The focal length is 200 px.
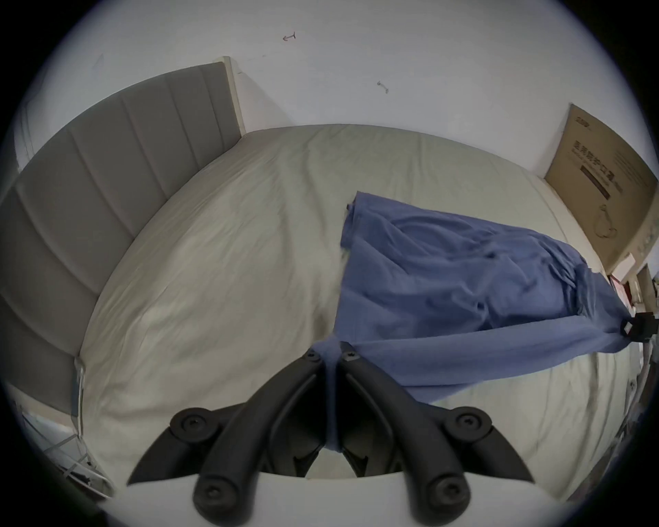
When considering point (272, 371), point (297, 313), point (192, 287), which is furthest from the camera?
point (192, 287)

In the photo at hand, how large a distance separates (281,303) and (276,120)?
0.803 m

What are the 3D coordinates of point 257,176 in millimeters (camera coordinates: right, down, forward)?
(-160, -196, 387)

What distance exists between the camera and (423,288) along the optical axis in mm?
201

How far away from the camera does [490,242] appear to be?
24.4 cm

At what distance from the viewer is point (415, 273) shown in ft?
0.708

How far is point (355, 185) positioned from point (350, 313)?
0.246 metres

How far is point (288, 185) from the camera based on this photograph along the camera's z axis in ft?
1.145

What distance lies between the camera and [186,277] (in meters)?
0.233

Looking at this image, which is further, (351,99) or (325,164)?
(351,99)

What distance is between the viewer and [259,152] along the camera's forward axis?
1.583 ft

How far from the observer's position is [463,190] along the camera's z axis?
33.9 cm

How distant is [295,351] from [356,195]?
0.251 m

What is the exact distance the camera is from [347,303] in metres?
0.200

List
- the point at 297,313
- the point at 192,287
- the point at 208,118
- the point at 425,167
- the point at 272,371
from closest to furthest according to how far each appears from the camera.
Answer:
the point at 272,371, the point at 297,313, the point at 192,287, the point at 425,167, the point at 208,118

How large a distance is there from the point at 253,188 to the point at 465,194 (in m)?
0.441

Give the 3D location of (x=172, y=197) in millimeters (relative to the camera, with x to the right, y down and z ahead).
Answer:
(-423, -181, 395)

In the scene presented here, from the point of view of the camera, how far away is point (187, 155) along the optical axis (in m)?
0.419

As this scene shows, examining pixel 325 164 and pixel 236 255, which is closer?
pixel 236 255

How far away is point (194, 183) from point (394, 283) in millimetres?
543

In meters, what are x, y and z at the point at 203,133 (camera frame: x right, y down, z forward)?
(-0.408, -0.423, 0.450)

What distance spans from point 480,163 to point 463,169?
0.483ft

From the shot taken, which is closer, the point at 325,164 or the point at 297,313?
the point at 297,313
